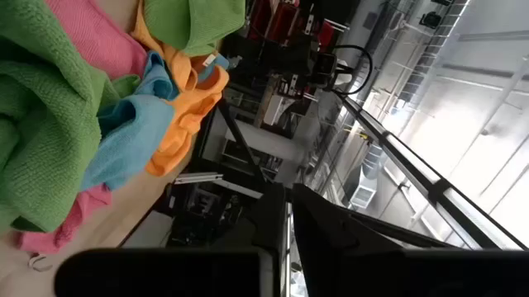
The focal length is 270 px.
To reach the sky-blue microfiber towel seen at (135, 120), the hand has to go left.
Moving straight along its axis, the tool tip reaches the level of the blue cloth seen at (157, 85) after 23 cm.
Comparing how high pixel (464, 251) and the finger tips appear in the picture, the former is lower.
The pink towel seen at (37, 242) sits 26 cm from the gripper's fingertips.
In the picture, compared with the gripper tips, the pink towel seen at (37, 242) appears lower.
